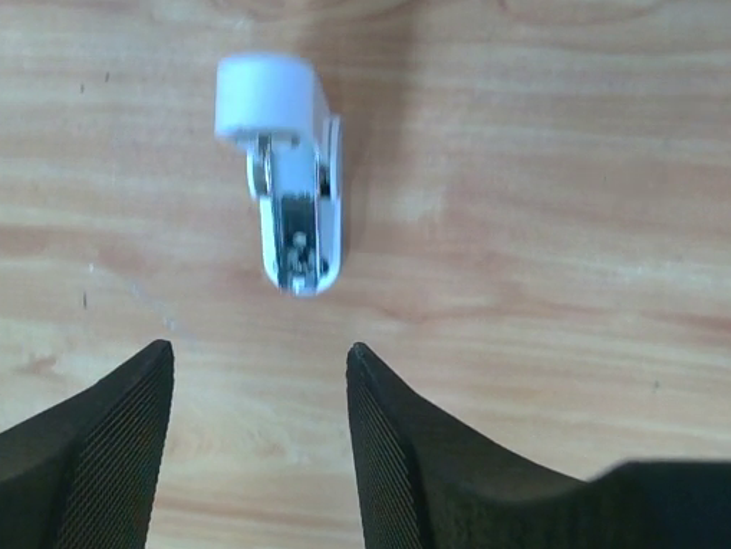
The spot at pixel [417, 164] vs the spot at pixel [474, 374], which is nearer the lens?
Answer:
spot at pixel [417, 164]
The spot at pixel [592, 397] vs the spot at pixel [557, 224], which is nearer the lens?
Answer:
spot at pixel [557, 224]
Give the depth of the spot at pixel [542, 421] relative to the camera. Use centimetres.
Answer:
26.0
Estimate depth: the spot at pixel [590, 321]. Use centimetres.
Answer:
23.6
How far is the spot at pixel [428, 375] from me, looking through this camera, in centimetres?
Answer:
25.1
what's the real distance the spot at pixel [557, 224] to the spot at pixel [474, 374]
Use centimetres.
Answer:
6.8
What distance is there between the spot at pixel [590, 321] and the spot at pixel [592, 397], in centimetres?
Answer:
3.6
